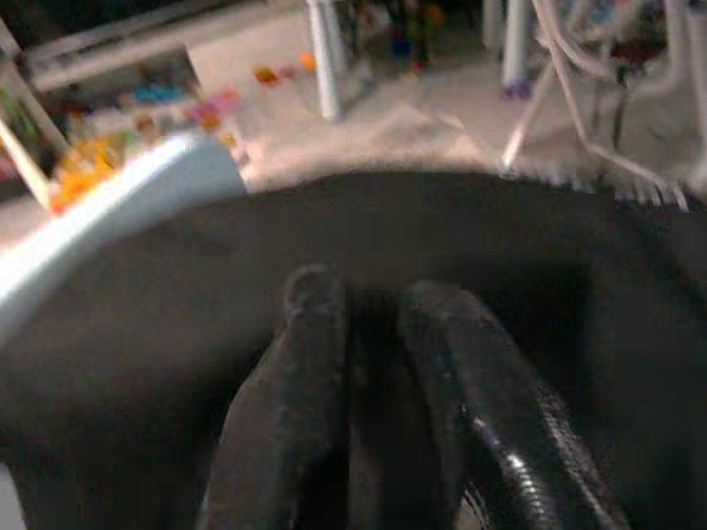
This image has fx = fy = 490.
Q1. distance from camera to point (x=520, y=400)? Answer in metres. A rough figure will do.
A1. 0.06 m

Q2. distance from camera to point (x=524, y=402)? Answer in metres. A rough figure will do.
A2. 0.06 m

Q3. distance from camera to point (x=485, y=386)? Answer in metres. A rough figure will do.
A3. 0.06 m

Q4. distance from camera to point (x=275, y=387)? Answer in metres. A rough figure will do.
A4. 0.06 m

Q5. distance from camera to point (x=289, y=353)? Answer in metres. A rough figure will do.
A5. 0.07 m

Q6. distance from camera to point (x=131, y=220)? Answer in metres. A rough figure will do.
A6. 0.34 m

